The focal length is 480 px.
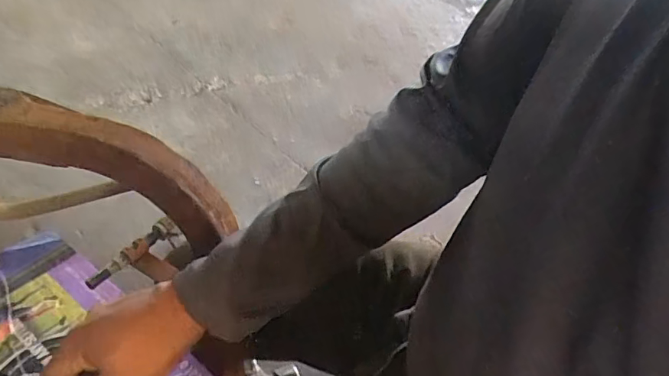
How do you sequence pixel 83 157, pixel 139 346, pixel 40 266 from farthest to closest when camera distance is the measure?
pixel 40 266 > pixel 83 157 > pixel 139 346

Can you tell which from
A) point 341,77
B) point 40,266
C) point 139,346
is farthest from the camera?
point 341,77

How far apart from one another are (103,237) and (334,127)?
2.139ft

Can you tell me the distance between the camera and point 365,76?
1544 mm

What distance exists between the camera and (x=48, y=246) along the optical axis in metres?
0.583

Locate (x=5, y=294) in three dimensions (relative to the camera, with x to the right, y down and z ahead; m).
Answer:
(-0.361, 0.117, 0.530)

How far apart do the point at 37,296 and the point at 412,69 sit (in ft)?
4.401

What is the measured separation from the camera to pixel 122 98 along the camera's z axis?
1346 mm

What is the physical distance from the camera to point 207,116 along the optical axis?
1.324m

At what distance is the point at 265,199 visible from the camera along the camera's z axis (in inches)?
45.30

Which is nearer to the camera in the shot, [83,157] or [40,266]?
[83,157]

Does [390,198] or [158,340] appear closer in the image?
[158,340]

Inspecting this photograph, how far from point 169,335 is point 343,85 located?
1.237 meters

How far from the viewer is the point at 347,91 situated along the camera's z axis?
147.9 centimetres

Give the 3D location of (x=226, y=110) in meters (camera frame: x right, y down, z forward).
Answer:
(-0.298, -0.215, 1.338)

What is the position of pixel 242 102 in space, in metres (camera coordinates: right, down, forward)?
(-0.261, -0.241, 1.364)

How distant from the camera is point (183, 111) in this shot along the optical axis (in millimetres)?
1357

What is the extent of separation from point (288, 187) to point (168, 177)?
80.2 centimetres

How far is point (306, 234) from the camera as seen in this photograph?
36.0 centimetres

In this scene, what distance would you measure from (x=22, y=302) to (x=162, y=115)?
89.3 cm

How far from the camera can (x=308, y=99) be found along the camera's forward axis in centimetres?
143.0

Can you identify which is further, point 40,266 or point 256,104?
point 256,104

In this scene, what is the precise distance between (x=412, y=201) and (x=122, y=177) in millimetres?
236
